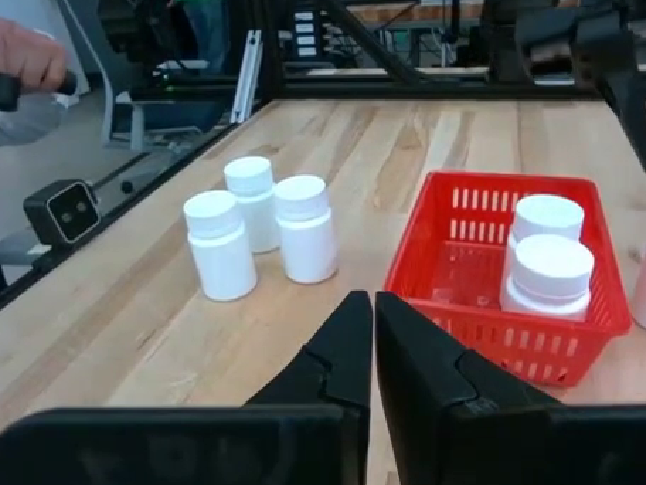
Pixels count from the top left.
Has point (282, 444) got more than 0.023 m of space between it and the camera? Yes or no? Yes.
Which is nearer to the camera, would you say: point (166, 82) or point (153, 312)? Point (153, 312).
is the camera less than 0.014 m away from point (223, 444)
Yes or no? No.
is point (386, 464) behind point (465, 129) depth-wise
Yes or no? No.
Looking at this photo, what's the depth of point (12, 255), in m? ~0.875 m.
